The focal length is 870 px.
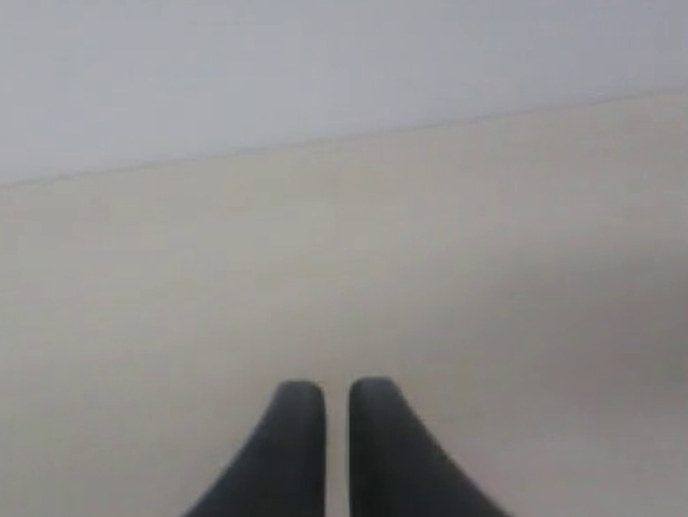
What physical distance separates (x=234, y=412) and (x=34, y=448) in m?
0.099

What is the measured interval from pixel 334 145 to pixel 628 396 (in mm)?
374

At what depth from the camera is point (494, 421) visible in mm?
394

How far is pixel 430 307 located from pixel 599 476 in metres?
0.146

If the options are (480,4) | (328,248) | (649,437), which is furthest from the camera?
(480,4)

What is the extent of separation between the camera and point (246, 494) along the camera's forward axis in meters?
0.090

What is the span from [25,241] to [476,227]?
0.327 metres

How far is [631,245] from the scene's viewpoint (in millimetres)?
504

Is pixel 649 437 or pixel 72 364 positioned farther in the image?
pixel 72 364

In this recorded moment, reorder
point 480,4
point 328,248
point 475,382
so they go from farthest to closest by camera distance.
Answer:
1. point 480,4
2. point 328,248
3. point 475,382

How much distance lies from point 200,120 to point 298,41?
0.105m

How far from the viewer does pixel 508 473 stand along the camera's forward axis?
0.366 metres

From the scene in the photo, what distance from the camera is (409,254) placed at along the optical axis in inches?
21.09

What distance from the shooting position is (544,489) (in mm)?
357

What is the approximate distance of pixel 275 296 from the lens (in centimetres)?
51.6

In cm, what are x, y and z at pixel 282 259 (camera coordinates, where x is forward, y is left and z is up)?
(55.4, 3.9, -0.1)

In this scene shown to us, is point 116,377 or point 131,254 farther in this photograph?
point 131,254

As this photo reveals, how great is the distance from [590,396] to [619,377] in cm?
1.9

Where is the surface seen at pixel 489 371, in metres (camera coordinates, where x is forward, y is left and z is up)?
(0.425, -0.070, -0.055)

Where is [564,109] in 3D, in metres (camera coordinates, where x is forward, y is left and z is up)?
(0.698, -0.175, 0.119)

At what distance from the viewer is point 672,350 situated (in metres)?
0.418

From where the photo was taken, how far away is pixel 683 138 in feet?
2.029

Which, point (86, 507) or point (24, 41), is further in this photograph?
point (24, 41)
